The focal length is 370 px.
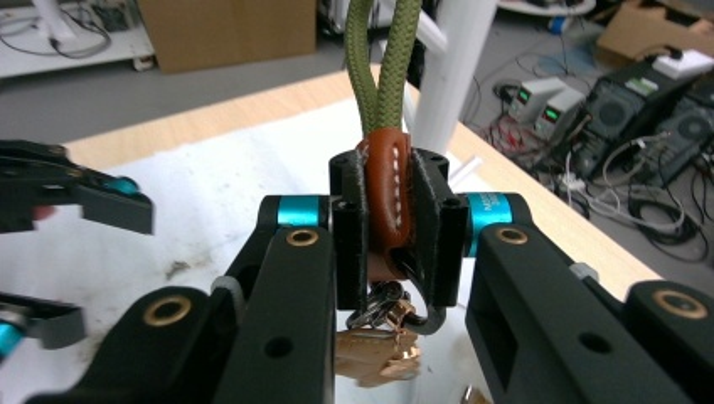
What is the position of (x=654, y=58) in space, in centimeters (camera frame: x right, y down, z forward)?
(100.9, -48.6, 123.1)

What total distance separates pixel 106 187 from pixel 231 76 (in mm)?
1574

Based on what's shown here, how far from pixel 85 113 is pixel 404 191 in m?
1.672

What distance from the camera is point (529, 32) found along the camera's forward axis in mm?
2211

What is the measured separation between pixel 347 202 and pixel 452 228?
0.95 inches

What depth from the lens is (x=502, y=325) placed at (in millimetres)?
70

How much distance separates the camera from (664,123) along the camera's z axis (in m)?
1.236

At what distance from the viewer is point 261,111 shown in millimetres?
441

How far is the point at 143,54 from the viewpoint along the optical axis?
1536 millimetres

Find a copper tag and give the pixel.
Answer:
(379,352)

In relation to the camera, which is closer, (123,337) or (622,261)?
(123,337)

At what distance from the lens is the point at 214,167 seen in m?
0.350

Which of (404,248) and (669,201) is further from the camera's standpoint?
(669,201)

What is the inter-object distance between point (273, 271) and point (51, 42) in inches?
81.13

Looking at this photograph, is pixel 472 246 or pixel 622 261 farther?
pixel 622 261

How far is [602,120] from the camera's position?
123.4 cm

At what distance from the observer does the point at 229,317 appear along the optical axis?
0.066 meters

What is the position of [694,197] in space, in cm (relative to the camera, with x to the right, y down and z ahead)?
(121.7, -1.3, 130.9)
